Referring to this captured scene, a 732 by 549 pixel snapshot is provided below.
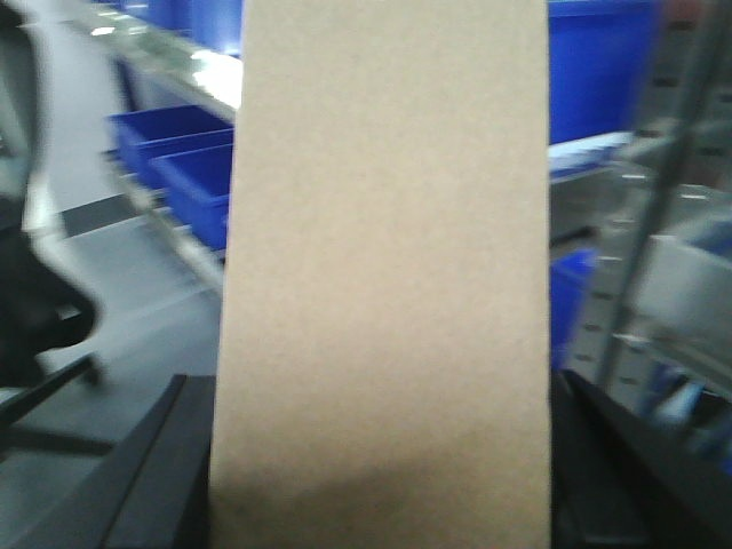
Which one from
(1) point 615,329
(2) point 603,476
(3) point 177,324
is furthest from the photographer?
(3) point 177,324

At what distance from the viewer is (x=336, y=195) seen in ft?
0.266

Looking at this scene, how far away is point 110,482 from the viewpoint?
0.224 feet

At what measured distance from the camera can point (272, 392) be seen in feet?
0.259

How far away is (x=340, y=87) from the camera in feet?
0.275

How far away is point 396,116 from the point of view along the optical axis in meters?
0.082

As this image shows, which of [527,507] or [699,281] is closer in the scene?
[527,507]

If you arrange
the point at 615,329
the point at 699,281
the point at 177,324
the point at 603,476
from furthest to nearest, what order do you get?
1. the point at 177,324
2. the point at 615,329
3. the point at 699,281
4. the point at 603,476

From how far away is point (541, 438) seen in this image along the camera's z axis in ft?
0.259

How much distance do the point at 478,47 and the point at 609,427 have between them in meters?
0.058

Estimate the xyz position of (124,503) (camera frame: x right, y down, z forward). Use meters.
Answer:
(-0.028, 0.029, 0.066)

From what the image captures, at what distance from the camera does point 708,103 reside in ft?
1.607

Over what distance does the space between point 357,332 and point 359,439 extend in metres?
0.015

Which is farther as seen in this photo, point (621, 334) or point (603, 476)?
point (621, 334)

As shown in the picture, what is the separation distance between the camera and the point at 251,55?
85 millimetres

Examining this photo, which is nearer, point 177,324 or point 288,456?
point 288,456

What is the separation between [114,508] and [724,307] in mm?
499

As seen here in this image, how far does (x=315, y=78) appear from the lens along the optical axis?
0.085 metres

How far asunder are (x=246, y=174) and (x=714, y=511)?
70 millimetres

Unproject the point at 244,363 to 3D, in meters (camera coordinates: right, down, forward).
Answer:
(-0.017, 0.015, 0.079)

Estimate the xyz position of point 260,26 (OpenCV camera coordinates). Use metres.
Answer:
(-0.016, -0.035, 0.086)

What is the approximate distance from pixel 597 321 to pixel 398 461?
2.003 feet
